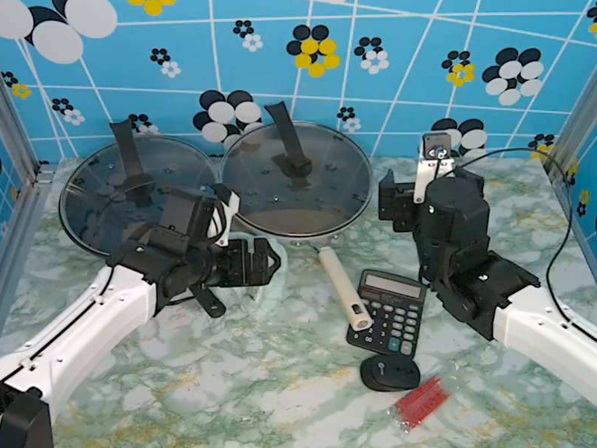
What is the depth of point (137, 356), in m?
0.95
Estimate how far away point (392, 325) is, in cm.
95.9
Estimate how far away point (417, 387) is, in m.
0.90
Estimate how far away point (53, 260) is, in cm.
107.7
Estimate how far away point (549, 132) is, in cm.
119.5
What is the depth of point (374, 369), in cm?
89.6
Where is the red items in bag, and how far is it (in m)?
(422, 404), 0.884 m
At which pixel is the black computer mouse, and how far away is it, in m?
(377, 373), 0.895 m
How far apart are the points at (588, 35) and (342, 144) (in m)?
0.49
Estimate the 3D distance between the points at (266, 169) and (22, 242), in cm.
53.4
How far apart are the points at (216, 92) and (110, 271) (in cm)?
63.1
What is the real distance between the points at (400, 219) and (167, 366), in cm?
47.5
